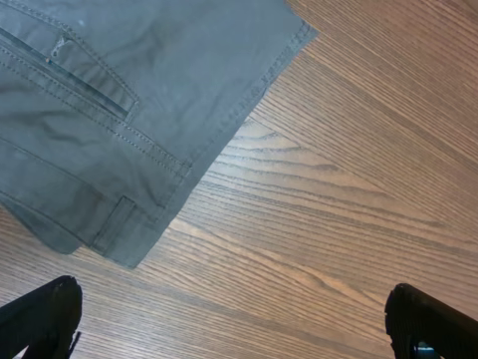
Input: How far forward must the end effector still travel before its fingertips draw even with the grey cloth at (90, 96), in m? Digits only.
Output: 0.161
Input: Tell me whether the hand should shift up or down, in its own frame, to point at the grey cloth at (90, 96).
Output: up
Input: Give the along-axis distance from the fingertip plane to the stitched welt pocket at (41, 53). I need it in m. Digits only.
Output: 0.161
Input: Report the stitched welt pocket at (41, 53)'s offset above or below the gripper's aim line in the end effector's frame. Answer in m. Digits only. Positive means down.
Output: -0.054
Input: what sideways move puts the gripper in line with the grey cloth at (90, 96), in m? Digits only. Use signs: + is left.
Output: 0.104
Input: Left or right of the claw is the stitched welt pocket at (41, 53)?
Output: left
